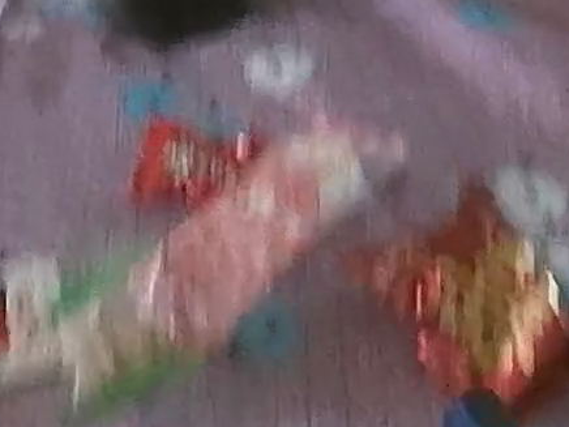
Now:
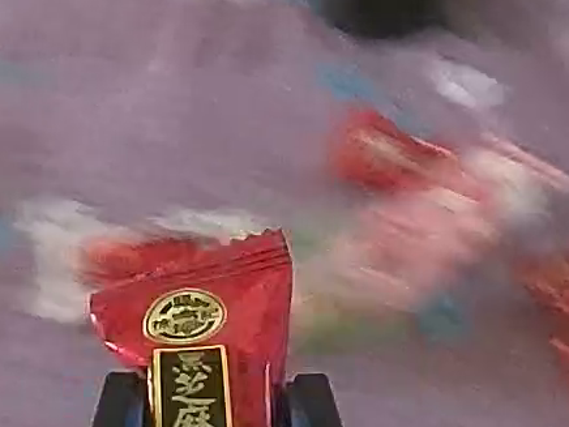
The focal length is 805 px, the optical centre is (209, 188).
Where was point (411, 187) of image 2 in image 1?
[218, 195]
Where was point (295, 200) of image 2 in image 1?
[95, 234]
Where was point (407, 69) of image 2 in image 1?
[213, 69]
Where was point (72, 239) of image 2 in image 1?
out of view
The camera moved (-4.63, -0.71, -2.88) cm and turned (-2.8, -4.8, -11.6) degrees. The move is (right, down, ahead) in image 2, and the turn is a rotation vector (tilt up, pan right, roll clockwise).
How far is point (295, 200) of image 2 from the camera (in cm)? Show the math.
Match in image 1: (95, 234)
Lens distortion: small
Corrected for the turn = (95, 234) rotated by (2.8, 4.8, 11.6) degrees = (160, 178)
Shift in x = 160 − 295 = -135 px
Pixels from centre = 160 − 209 = -49 px
Depth = (focal length × move right − pixels from centre × move ahead) ÷ shift = (805 × (-4.63) − (-49) × (-2.88)) ÷ (-135) = (-3727.15 − 141.12) ÷ (-135) = -3868.27 ÷ (-135) = 28.7 cm
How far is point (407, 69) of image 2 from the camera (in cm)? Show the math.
Match in image 1: (213, 69)
Lens distortion: too large to triangulate
Estimated depth ≈ 33.2 cm
